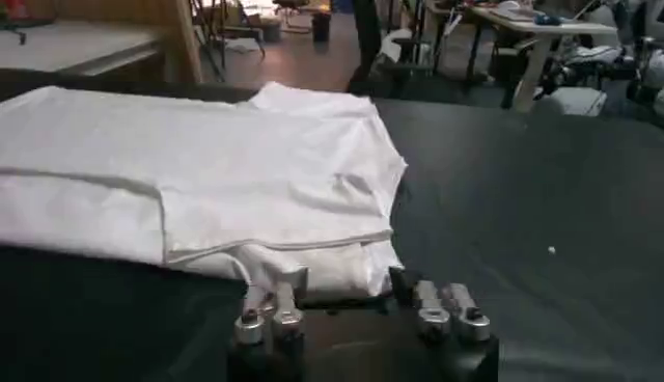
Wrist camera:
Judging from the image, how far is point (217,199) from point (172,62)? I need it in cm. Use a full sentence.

The distance from point (217,199) to point (172,62) is 111.1 cm.

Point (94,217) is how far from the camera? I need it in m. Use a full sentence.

Measured from the camera, point (94,217) is 0.286 m away.

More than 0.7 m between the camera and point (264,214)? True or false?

false

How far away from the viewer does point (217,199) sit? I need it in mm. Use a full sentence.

Relative to the camera, point (217,199) sits at a depth of 307 mm.

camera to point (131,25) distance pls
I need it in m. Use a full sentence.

Seen from the camera, point (131,25) lies at a depth of 1.250 m.

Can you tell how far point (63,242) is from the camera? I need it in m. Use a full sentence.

Relative to the camera, point (63,242) sits at a depth of 0.265 m.

